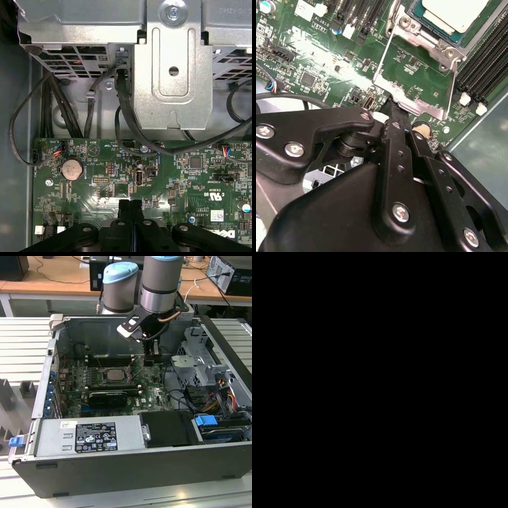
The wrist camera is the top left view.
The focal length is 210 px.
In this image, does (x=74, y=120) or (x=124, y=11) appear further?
(x=74, y=120)

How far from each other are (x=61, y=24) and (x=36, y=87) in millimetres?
76

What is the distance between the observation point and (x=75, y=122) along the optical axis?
0.217 metres

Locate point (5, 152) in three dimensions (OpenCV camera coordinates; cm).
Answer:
(-9.4, 2.0, 15.7)

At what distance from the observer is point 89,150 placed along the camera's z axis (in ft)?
0.678

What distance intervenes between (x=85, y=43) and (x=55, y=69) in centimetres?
6.6

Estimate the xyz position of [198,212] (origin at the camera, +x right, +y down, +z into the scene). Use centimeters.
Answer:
(7.2, 8.6, 20.8)

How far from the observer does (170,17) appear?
130 mm

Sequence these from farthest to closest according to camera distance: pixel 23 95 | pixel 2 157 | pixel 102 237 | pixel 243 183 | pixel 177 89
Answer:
pixel 243 183 > pixel 23 95 > pixel 2 157 > pixel 177 89 > pixel 102 237

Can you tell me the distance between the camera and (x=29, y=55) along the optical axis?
0.197 metres

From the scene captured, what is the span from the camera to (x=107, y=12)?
5.07 inches

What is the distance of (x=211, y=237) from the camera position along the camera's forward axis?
99 millimetres

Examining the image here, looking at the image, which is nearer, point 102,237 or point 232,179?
point 102,237

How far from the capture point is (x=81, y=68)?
0.183 meters

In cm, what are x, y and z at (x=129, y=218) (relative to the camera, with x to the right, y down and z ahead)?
(0.2, 5.4, 12.1)

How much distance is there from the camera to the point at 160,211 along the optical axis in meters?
0.207

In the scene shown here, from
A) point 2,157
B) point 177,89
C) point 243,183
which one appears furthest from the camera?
point 243,183

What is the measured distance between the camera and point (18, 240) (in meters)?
0.180

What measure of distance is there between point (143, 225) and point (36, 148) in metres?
0.140

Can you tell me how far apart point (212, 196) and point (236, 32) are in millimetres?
151

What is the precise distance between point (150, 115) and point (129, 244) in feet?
0.231

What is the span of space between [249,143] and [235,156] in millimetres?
20

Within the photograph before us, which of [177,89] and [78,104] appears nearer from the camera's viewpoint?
[177,89]
